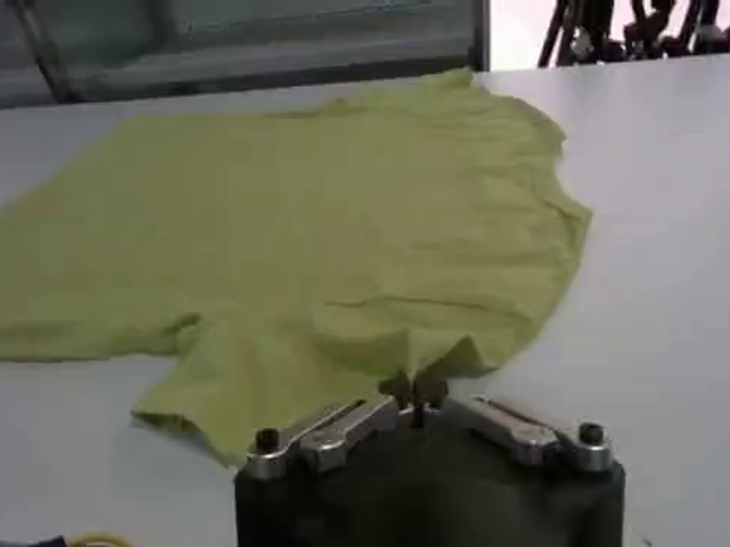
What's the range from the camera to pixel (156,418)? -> About 0.25 m
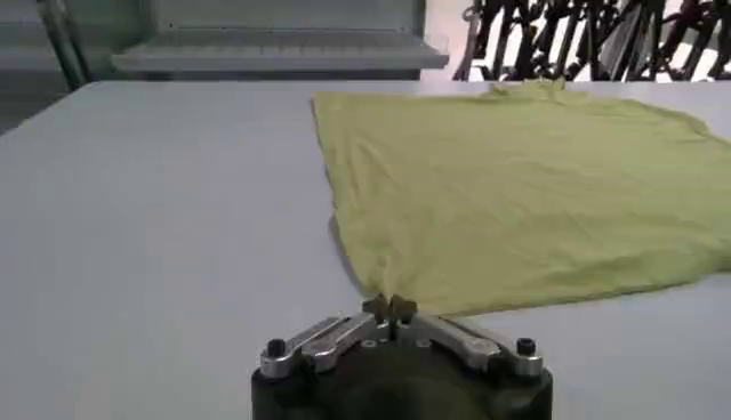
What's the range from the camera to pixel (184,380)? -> About 0.18 m
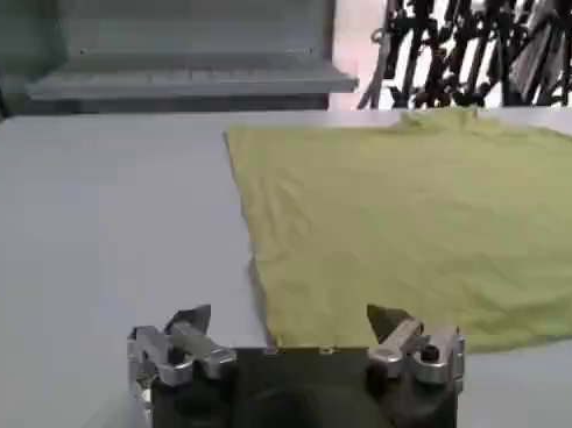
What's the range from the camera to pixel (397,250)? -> About 0.33 m
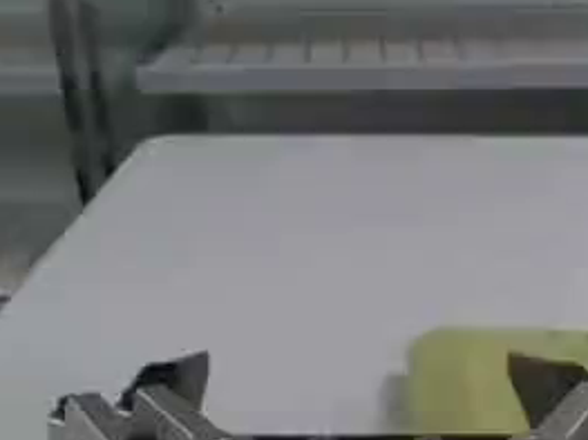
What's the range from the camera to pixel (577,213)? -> About 0.46 m
